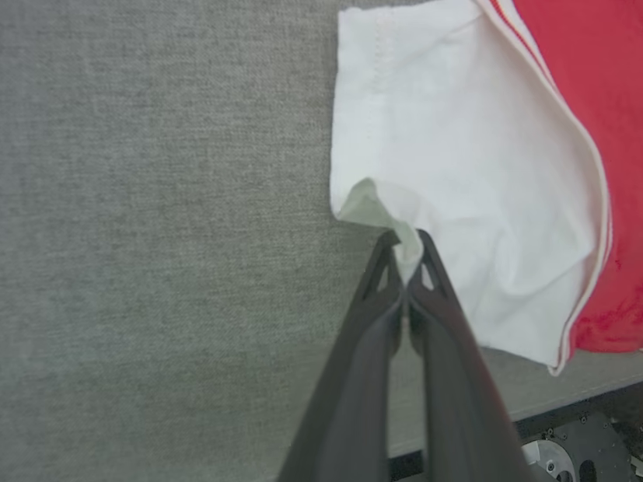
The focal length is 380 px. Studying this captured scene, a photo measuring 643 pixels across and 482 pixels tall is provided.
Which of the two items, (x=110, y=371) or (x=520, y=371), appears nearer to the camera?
(x=110, y=371)

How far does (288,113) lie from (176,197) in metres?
0.045

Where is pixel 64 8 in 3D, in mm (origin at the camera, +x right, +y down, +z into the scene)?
(-75, -69, 118)

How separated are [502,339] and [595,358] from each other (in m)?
0.072

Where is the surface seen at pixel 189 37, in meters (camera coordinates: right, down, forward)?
(-0.041, -0.064, 0.123)

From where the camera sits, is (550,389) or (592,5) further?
(550,389)

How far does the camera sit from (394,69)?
123 millimetres

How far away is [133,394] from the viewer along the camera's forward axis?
5.45 inches

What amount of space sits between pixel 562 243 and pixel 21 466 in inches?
7.93

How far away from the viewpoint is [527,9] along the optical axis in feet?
0.415

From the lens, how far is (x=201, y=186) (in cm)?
12.9

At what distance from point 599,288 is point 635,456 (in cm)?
38.7

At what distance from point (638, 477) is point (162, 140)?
0.561 meters

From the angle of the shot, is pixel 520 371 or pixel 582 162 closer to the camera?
pixel 582 162

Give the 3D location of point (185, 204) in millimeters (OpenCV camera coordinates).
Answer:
(-43, -12, 129)

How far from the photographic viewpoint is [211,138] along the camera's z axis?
0.127 m

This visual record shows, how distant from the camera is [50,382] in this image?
0.440 ft

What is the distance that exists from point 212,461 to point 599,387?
176 millimetres

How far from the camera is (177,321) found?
0.445ft

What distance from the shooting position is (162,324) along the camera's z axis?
0.135m

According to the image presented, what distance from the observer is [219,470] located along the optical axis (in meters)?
0.149
